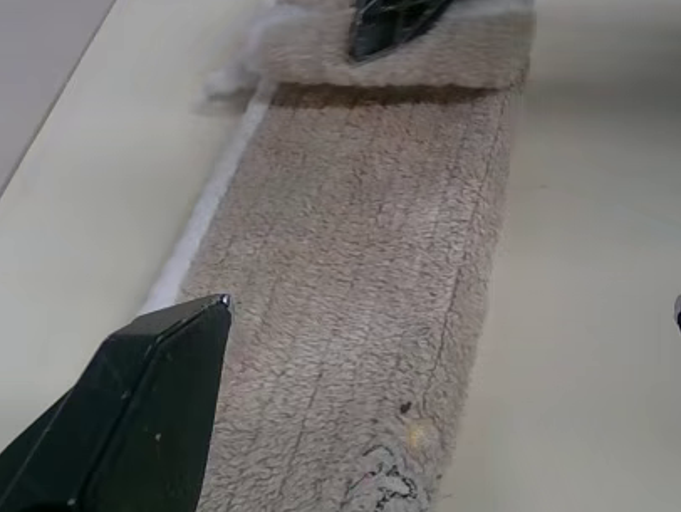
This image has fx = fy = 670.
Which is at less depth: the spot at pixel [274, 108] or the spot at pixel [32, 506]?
spot at pixel [32, 506]
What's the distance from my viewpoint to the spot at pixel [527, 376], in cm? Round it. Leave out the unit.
19
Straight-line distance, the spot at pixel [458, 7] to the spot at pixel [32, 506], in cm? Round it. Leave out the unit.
26
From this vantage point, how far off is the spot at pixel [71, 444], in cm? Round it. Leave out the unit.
6
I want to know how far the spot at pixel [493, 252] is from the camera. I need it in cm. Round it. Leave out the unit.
22
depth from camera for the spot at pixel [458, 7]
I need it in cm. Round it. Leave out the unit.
27
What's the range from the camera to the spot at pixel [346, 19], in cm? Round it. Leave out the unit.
27
